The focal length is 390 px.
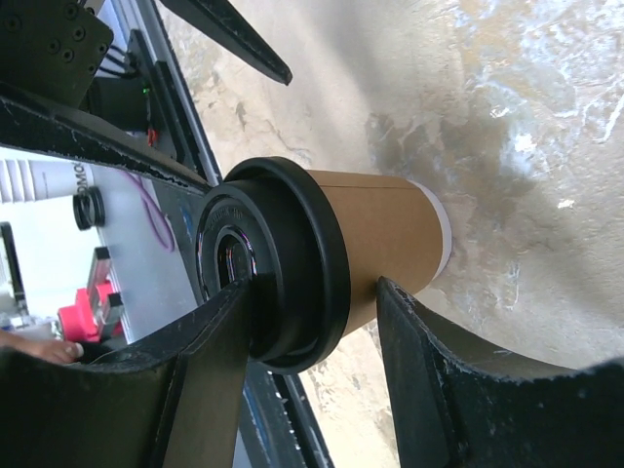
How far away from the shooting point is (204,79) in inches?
14.84

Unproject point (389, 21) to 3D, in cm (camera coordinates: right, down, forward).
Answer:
(3.7, -11.6, 20.3)

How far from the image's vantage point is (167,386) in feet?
0.205

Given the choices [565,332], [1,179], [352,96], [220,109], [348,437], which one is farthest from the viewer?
[1,179]

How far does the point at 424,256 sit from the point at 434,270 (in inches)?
0.72

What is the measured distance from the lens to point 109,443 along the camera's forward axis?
0.169ft

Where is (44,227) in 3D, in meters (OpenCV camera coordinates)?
(-1.545, -0.069, 2.127)

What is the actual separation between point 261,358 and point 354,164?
0.465ft

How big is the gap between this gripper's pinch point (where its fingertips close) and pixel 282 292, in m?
0.027

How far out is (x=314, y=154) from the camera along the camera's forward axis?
267mm

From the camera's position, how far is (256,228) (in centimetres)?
13.3

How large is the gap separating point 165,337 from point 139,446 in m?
0.031

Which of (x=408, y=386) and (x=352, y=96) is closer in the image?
(x=408, y=386)

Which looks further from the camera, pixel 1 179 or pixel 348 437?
pixel 1 179

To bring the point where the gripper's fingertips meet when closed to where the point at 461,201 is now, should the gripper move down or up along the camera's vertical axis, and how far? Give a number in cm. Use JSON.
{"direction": "up", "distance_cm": 3.7}

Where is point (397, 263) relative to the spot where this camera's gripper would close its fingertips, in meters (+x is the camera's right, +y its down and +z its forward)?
(0.033, -0.008, 0.006)

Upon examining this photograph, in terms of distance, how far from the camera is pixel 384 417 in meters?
0.256

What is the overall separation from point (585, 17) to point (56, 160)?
92.1 centimetres

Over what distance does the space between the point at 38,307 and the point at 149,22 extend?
6.990ft

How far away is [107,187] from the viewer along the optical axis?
2.404 ft

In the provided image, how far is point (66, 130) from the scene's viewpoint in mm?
128

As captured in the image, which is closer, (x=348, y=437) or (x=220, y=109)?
(x=348, y=437)

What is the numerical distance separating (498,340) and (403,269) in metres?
0.068

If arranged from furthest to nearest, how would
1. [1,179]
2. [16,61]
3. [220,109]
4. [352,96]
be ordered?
[1,179] → [220,109] → [352,96] → [16,61]

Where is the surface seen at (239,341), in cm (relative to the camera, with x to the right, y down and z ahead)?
(-2.4, 3.0, 11.4)

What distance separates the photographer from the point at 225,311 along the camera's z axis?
0.106 metres

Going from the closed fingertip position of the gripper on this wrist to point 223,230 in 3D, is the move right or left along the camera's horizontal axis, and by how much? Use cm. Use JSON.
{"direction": "left", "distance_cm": 3.6}
